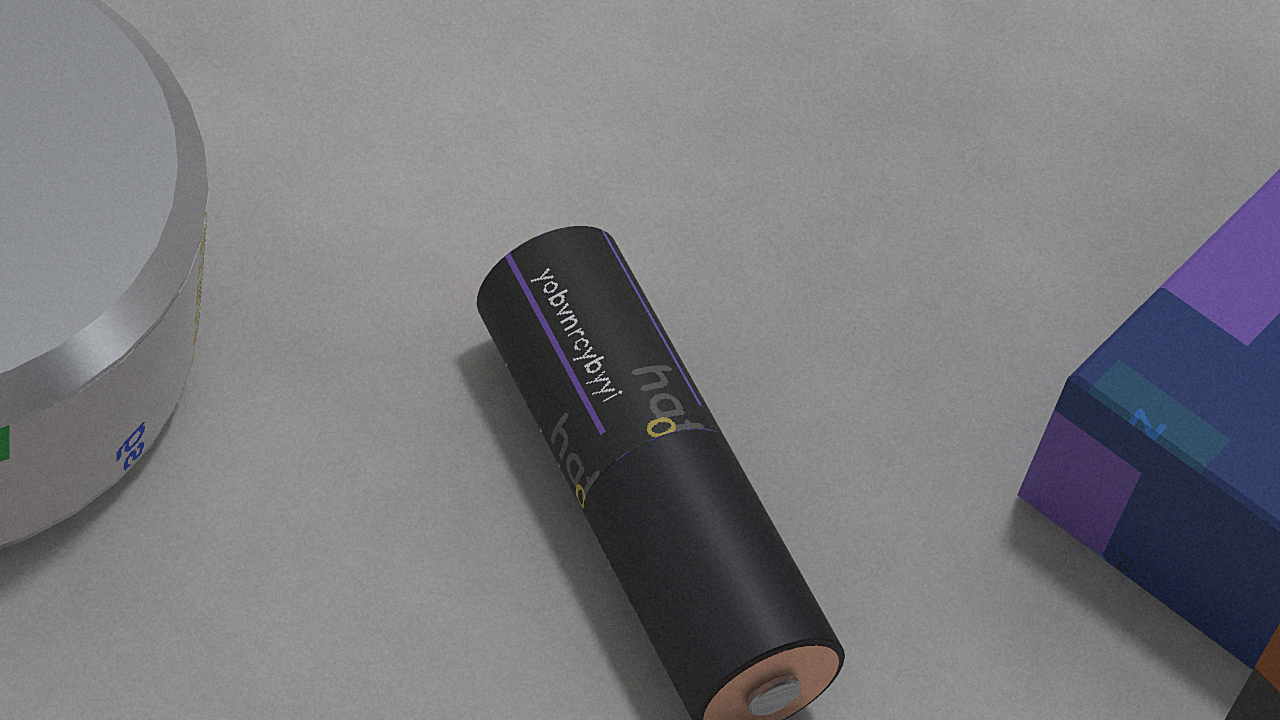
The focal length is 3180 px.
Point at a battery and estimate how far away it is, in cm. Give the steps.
Location: (658, 480)
Opposite edges: (587, 518), (726, 440)
Size in the image = √((726 − 587)² + (518 − 440)²) = 159 px
True size ≈ 2.1 cm
Distance = focal length × true size ÷ size in the image = 3180 × 2.1 ÷ 159 = 42.0 cm
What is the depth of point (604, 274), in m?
0.422
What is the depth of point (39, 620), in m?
0.401
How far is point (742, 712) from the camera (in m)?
0.400
